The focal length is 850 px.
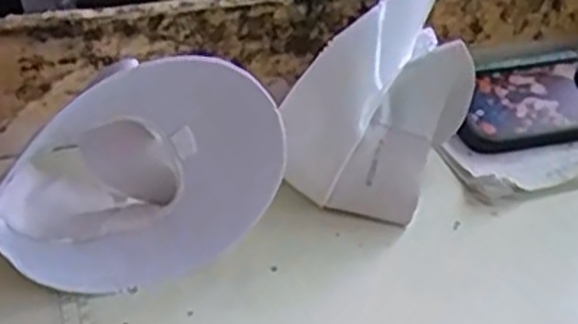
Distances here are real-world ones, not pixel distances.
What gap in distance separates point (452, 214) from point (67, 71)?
253 millimetres

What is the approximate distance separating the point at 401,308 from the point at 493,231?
0.087 metres

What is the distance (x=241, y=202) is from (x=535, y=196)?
0.604ft

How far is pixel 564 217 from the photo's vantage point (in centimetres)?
51.0

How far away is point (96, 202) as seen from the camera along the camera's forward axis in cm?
51.1

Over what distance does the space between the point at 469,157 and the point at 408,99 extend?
0.258 ft

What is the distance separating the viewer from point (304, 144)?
0.500m

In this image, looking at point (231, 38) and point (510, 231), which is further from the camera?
point (231, 38)

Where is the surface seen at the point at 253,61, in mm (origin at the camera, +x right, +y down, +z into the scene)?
(-24, -67, 574)

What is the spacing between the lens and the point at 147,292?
46.4 cm

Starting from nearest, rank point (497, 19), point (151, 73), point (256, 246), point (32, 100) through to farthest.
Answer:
point (151, 73) → point (256, 246) → point (32, 100) → point (497, 19)

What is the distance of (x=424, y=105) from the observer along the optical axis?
0.498 meters

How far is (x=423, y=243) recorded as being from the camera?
1.624ft

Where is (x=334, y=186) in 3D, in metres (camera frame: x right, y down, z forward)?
(0.027, 0.014, 0.494)

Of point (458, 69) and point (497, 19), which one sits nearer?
point (458, 69)

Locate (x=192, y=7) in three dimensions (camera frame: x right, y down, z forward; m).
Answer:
(-0.061, -0.097, 0.540)

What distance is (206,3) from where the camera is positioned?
1.768 feet

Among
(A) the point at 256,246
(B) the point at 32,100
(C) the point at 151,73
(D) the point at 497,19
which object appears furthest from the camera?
(D) the point at 497,19

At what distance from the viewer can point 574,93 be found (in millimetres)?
592

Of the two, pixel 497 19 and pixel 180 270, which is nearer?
pixel 180 270

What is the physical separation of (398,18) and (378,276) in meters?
0.157

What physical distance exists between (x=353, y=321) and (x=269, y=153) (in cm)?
10.1

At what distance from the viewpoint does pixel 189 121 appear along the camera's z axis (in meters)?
0.463
